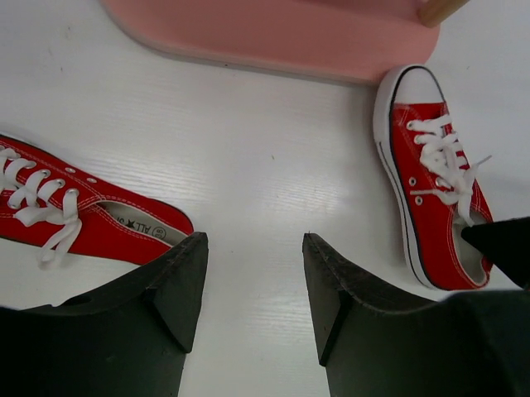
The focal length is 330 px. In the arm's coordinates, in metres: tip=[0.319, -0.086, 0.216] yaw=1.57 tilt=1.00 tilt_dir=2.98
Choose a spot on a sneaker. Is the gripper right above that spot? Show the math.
Sneaker: at (440, 198)
Going straight down, the gripper lands at: (216, 234)
Gap right in the picture ~ 0.210 m
Gap up in the picture ~ 0.035 m
Picture right, in the arm's axes = (cos(yaw), sin(yaw)) = (cos(1.57), sin(1.57)) = (0.001, 1.000)
Picture up, in the arm's axes = (-sin(yaw), cos(yaw)) = (-1.000, 0.001)
Move = gap right * picture right + gap up * picture up = 0.210 * (0.001, 1.000) + 0.035 * (-1.000, 0.001) = (-0.035, 0.210) m
Goal = tip + move = (0.319, -0.086) + (-0.035, 0.210) = (0.284, 0.124) m
Length of the move = sqrt((-0.035)**2 + 0.210**2) = 0.213 m
Lined up (within 0.02 m)? 0.213 >= 0.02, so no
